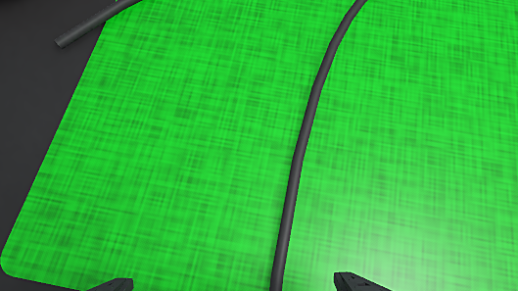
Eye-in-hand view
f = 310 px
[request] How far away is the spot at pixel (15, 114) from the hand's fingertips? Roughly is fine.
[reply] approx 0.19m
